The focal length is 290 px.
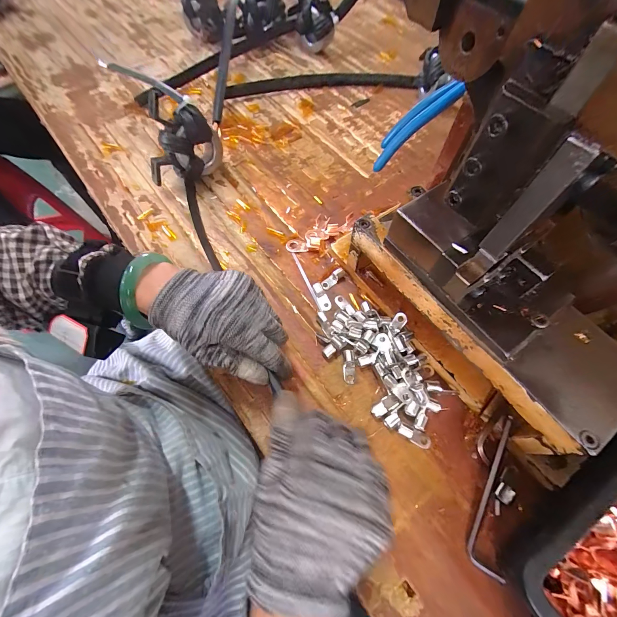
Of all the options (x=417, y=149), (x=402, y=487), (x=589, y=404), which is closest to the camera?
(x=589, y=404)

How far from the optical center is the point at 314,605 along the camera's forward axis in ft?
0.518

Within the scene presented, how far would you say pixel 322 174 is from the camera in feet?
1.386

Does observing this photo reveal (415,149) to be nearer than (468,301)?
No

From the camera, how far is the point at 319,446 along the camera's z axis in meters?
0.180

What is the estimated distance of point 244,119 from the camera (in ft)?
1.558

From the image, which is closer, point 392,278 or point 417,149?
point 392,278

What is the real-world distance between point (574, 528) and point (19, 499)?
0.320 meters

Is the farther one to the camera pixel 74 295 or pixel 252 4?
pixel 252 4

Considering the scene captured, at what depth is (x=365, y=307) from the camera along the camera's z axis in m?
0.315

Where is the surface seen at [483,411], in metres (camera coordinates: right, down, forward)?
(0.158, 0.093, 0.261)

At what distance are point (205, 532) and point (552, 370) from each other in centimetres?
35.1

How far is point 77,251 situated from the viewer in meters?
0.267

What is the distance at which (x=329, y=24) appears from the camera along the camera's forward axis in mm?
506

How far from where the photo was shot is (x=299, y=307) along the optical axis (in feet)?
1.076

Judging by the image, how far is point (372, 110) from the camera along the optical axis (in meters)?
0.480

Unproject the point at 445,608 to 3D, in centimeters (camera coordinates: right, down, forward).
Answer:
(10.2, 22.3, 21.4)

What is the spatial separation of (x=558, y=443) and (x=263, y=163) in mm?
459

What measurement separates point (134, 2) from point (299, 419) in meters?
1.000

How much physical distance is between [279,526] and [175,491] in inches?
7.38

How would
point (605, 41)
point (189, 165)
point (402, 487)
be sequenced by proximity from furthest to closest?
1. point (189, 165)
2. point (402, 487)
3. point (605, 41)

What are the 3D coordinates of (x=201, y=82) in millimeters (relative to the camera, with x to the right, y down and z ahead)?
(-190, -399, 510)

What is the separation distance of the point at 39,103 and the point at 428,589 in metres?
0.828
